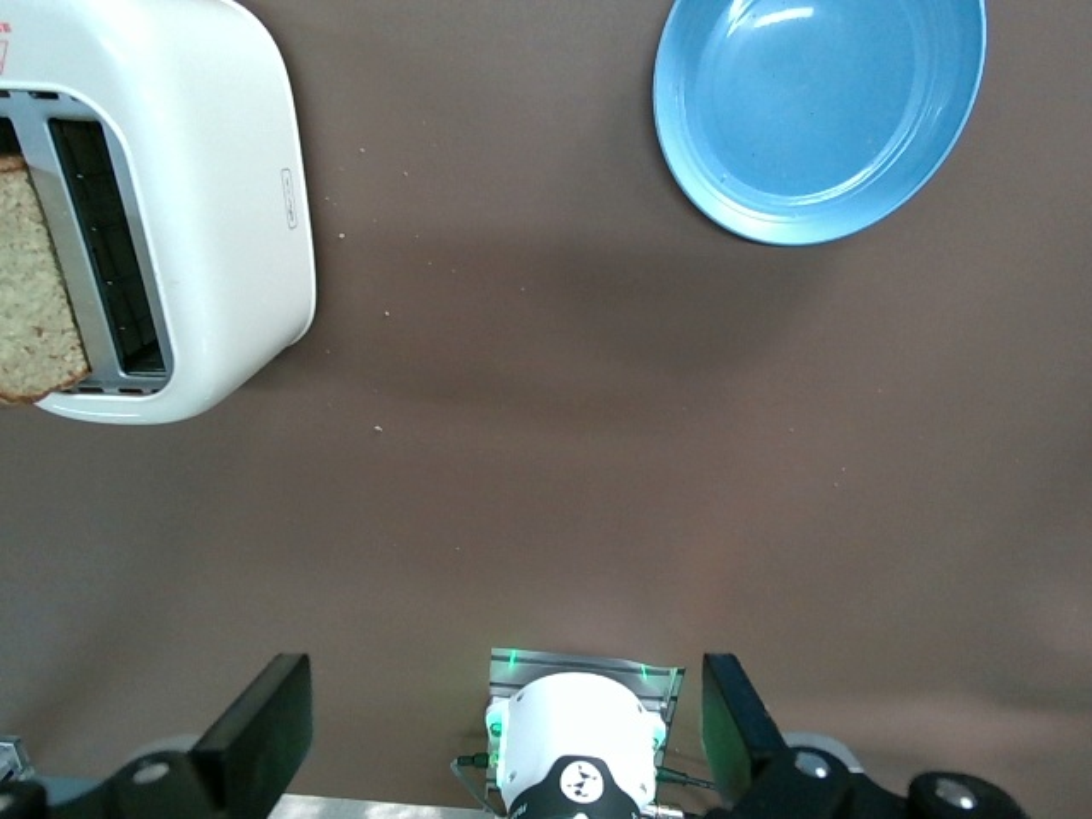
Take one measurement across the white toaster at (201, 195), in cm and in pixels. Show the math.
Physical size ≈ 15.6 cm
Opposite edges: (45, 217), (305, 181)
Size in the image = √((305 − 45)² + (217 − 181)²) = 262 px
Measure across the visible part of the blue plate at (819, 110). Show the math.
Physical size ≈ 19.3 cm
Opposite edges: (656, 122), (966, 122)
Size in the image = 966 − 656 = 310 px
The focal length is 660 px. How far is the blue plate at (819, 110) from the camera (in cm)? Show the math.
Distance from the camera = focal length × physical size / size in the image = 660 × 19.3 / 310 = 41.1 cm
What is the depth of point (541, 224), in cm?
47.3
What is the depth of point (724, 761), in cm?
13.1
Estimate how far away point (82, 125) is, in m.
0.322
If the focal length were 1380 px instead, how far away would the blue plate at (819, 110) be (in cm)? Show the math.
Distance from the camera = focal length × physical size / size in the image = 1380 × 19.3 / 310 = 85.9 cm
